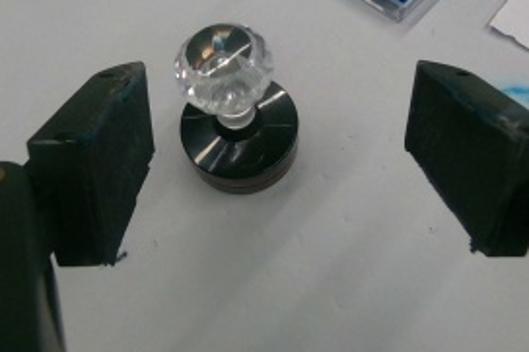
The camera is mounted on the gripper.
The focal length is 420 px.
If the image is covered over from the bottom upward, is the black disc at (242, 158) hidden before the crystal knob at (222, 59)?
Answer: Yes.
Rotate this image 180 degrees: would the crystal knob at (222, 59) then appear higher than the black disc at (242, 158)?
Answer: No.
